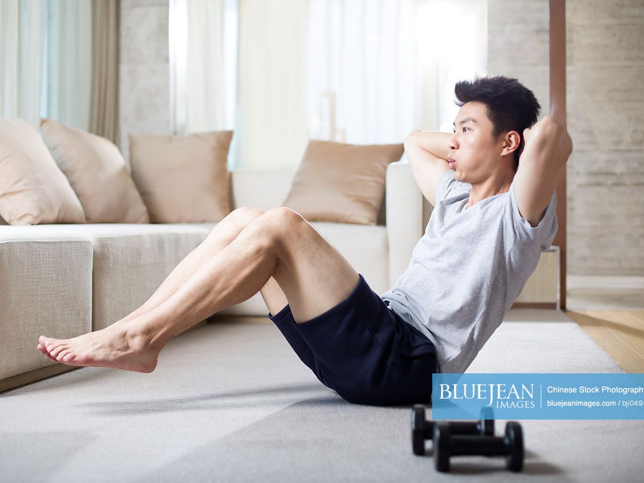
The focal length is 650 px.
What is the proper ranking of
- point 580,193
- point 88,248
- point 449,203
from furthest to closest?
1. point 580,193
2. point 88,248
3. point 449,203

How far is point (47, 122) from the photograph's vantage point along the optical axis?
9.94ft

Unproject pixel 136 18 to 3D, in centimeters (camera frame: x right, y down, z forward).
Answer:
(-128, -153, 446)

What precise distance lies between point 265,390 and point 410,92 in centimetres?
352

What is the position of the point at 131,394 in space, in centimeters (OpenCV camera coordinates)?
(-48, 39, 164)

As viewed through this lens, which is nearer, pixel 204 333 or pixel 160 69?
pixel 204 333

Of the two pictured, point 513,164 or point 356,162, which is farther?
point 356,162

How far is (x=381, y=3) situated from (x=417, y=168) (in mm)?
3366

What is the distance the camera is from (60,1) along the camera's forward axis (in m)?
3.88

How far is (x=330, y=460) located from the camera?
3.75 feet

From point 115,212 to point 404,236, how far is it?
1.39m

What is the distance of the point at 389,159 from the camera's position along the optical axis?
133 inches

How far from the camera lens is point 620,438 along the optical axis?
1288mm

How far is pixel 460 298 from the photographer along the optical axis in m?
1.39

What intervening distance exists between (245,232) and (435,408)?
59cm

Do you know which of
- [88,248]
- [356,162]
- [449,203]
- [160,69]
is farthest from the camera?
[160,69]

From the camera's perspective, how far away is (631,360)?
2.12 m

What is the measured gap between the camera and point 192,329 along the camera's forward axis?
112 inches

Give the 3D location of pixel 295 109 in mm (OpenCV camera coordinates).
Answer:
(-196, -963, 4743)

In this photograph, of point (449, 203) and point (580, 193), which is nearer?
point (449, 203)

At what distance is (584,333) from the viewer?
2656 millimetres

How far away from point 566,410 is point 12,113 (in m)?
3.09

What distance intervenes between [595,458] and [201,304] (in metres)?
0.81
